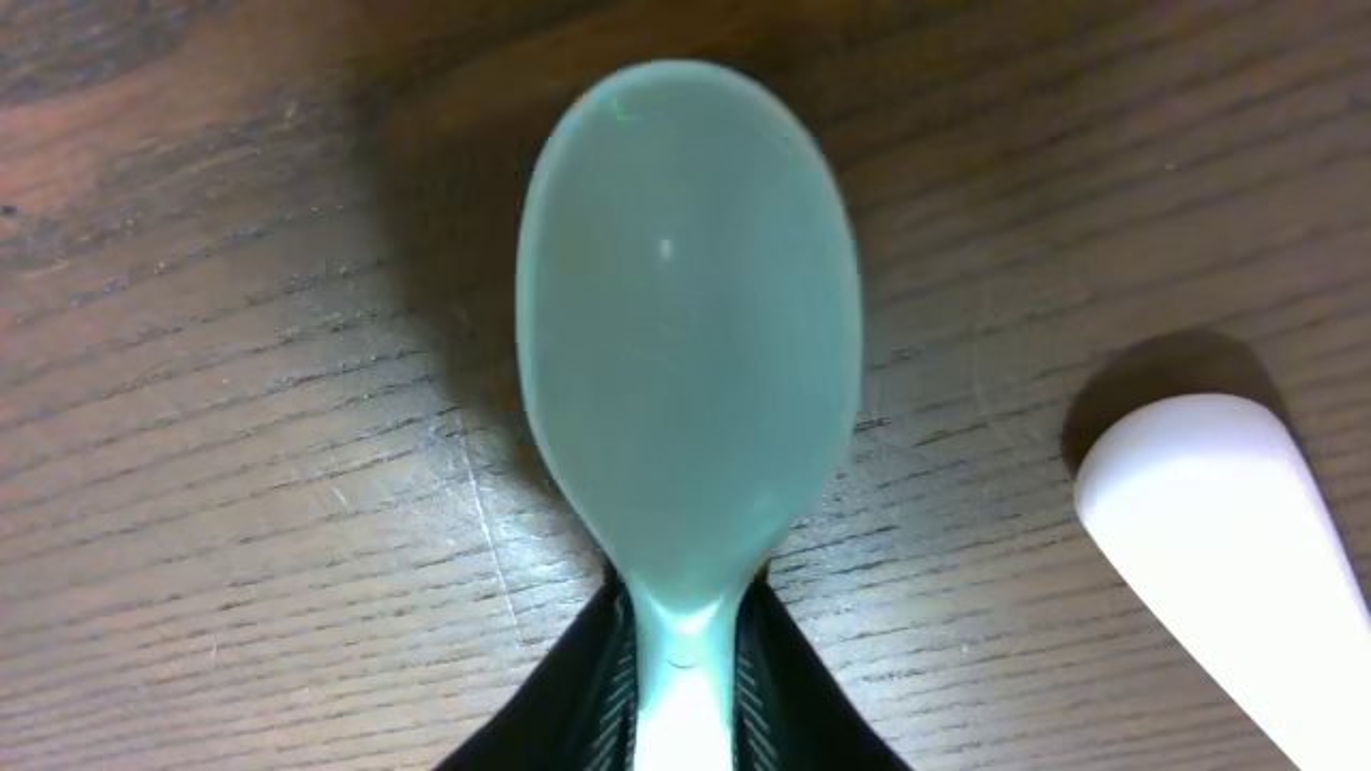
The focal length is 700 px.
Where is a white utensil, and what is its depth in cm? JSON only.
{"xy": [1200, 515], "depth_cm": 7.3}
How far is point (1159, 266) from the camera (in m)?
0.068
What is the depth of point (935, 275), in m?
0.069
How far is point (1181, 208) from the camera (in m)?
0.065
